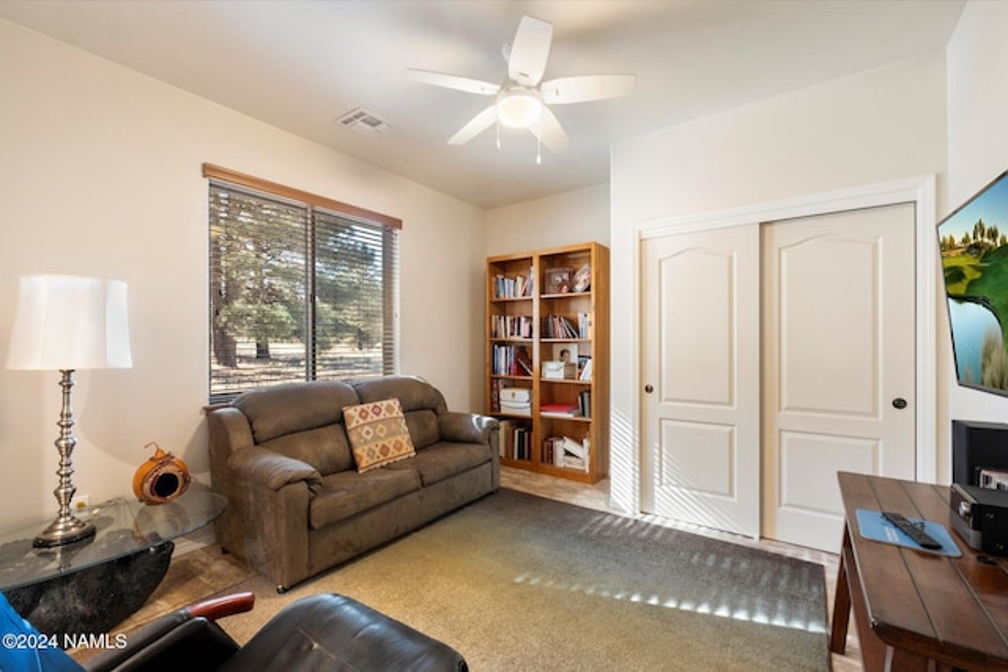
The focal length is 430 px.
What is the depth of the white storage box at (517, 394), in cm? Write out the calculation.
Opposite edges: (500, 392), (530, 396)
Physical size across the view ≈ 30.2 cm
Size in the image = √((530 - 500)² + (396 - 392)²) = 30 px
Distance = focal length · physical size / size in the image = 430 · 30.2 / 30 = 432.9 cm
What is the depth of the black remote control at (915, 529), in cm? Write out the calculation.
Opposite edges: (889, 512), (938, 550)
Physical size across the view ≈ 16.8 cm
Size in the image = √((938 - 889)² + (550 - 512)²) = 62 px
Distance = focal length · physical size / size in the image = 430 · 16.8 / 62 = 116.5 cm
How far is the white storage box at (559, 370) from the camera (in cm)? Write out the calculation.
Opposite edges: (541, 370), (577, 370)
Physical size across the view ≈ 33.7 cm
Size in the image = 577 - 541 = 36 px
Distance = focal length · physical size / size in the image = 430 · 33.7 / 36 = 402.5 cm
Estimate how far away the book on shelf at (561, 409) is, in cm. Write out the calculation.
Opposite edges: (539, 408), (578, 411)
Physical size across the view ≈ 35.9 cm
Size in the image = √((578 - 539)² + (411 - 408)²) = 39 px
Distance = focal length · physical size / size in the image = 430 · 35.9 / 39 = 395.8 cm
